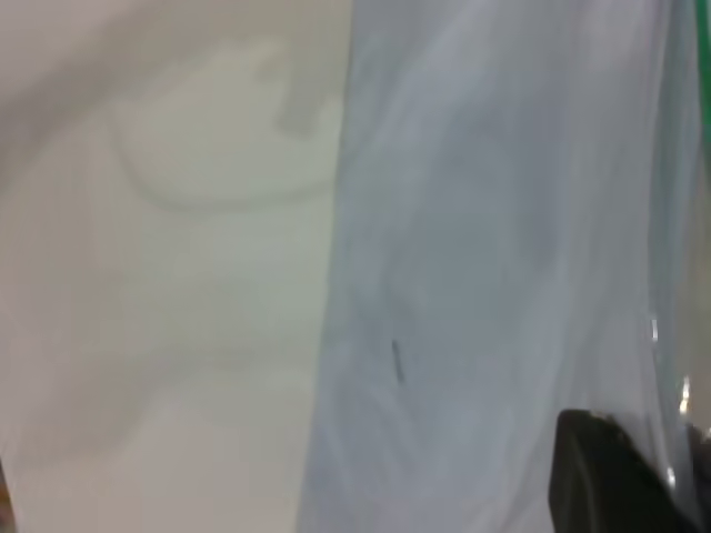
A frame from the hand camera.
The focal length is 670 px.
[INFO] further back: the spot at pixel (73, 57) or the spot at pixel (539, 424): The spot at pixel (73, 57).
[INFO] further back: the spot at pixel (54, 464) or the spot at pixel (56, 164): The spot at pixel (56, 164).
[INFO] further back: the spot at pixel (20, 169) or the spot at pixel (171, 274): The spot at pixel (20, 169).
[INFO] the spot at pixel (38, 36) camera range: 0.463 meters.
